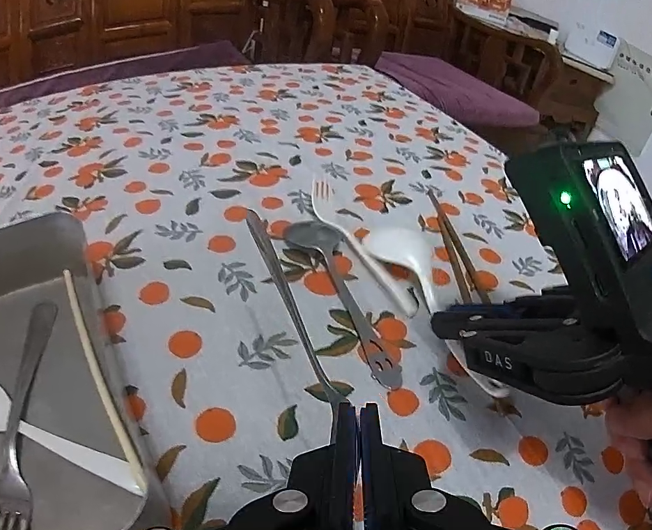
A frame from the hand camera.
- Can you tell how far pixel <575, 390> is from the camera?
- The camera sees pixel <575, 390> at a depth of 14.1 cm.
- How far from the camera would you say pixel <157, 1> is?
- Pixel <157, 1> sits 102.5 cm from the camera.
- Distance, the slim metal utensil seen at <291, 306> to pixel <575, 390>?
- The straight-line distance between the slim metal utensil seen at <291, 306> and pixel <575, 390> is 18.5 cm.
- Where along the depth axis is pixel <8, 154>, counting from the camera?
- Judging by eye, pixel <8, 154> is 39.3 cm from the camera.
